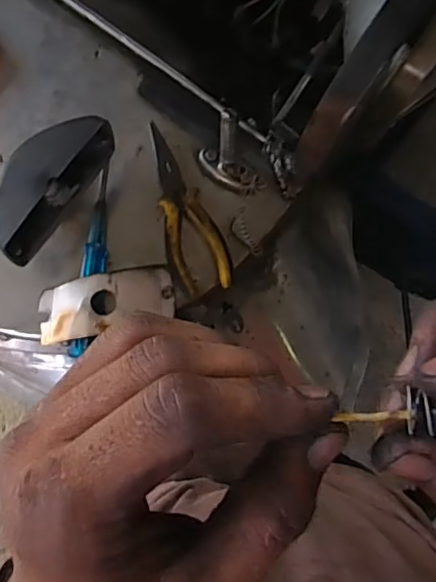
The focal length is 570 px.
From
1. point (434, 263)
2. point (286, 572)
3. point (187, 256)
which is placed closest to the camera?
point (286, 572)

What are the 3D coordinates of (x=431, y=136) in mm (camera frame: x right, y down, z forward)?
(497, -363, 1370)

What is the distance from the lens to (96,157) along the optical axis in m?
0.488

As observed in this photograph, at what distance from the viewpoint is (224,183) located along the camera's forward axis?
54.4 cm

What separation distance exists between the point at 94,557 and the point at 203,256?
0.403 meters

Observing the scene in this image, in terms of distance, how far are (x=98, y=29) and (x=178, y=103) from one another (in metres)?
0.112

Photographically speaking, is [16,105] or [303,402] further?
[16,105]

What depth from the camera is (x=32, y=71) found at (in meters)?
0.551

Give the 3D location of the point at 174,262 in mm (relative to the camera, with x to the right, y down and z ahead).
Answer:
(-40, -26, 514)

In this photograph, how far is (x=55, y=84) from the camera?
550mm

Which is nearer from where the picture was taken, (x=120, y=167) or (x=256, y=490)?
(x=256, y=490)

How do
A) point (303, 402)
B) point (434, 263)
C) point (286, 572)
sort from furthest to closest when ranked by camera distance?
point (434, 263)
point (286, 572)
point (303, 402)

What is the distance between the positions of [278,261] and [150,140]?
19.3 cm

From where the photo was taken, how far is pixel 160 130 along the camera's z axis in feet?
1.783

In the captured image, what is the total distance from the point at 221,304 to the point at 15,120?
0.275 meters

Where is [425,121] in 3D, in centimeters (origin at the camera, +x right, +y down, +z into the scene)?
(48.1, -39.6, 136.2)

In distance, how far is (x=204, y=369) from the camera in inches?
6.42

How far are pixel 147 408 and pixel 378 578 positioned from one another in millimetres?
300

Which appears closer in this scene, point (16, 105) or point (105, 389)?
point (105, 389)

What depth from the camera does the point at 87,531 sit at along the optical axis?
0.144 meters

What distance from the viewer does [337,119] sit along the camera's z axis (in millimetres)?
448

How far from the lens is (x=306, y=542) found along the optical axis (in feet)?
1.330

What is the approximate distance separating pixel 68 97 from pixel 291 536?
494 mm
